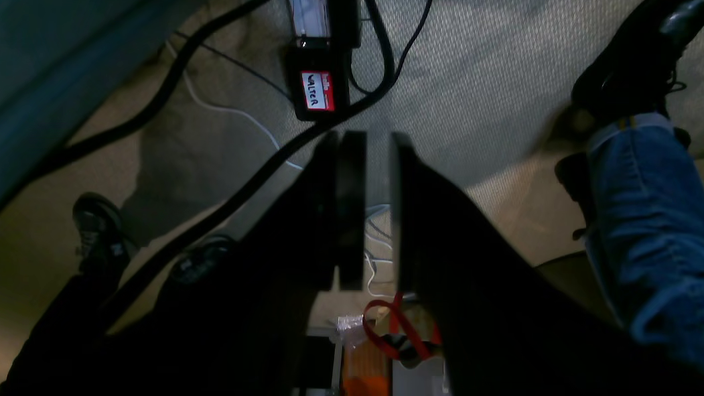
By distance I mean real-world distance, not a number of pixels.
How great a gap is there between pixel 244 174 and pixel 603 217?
2.547 feet

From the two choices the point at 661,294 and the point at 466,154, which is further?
the point at 466,154

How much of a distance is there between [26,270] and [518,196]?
5.313 feet

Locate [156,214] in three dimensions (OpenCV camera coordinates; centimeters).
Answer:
(-55.4, 4.7, 107.8)

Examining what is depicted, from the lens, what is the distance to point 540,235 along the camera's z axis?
100.0 centimetres

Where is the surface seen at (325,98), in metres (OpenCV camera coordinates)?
(-0.045, -0.172, 0.633)

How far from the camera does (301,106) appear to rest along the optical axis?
651 millimetres

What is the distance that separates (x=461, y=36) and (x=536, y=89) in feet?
0.62

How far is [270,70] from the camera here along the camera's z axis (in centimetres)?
70.9

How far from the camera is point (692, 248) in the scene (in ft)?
1.66

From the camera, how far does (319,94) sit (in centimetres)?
62.9

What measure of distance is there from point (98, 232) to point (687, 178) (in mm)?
1375

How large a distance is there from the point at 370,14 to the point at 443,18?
0.395 feet

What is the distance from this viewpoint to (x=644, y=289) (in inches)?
20.78

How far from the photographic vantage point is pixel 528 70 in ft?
2.11

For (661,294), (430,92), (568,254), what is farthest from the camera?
(568,254)

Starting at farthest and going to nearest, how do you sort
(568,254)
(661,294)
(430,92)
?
(568,254) → (430,92) → (661,294)

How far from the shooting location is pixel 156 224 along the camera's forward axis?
111.5 centimetres

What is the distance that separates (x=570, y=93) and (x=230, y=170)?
2.526ft

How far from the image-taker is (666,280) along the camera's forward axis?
50.8 centimetres

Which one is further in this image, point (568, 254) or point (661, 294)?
point (568, 254)

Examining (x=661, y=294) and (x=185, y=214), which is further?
(x=185, y=214)

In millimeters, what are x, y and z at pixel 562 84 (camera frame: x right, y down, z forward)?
(396, -213, 660)
